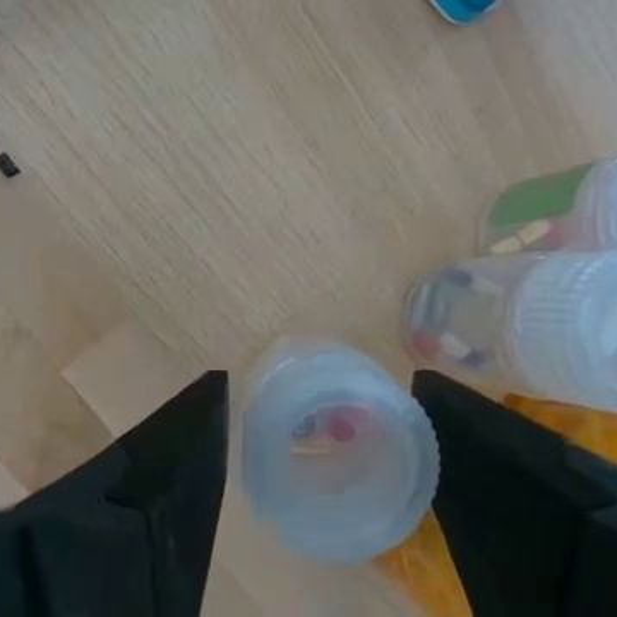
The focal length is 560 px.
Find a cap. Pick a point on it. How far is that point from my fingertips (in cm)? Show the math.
Where the fingertips would meet: at (317, 402), depth ≈ 10.9 cm
Cap: at (602, 324), depth ≈ 10.3 cm
Forward = object depth − fingertip depth = 10.3 − 10.9 = -0.6 cm
Right of the fingertips ≈ 5.3 cm
Down from the fingertips ≈ -1.5 cm
Straight-line distance = √(forward² + right² + down²) = √((-0.6)² + 5.3² + (-1.5)²) = 5.5 cm
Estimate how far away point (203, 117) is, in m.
0.144
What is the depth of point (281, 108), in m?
0.149
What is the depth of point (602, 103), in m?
0.177
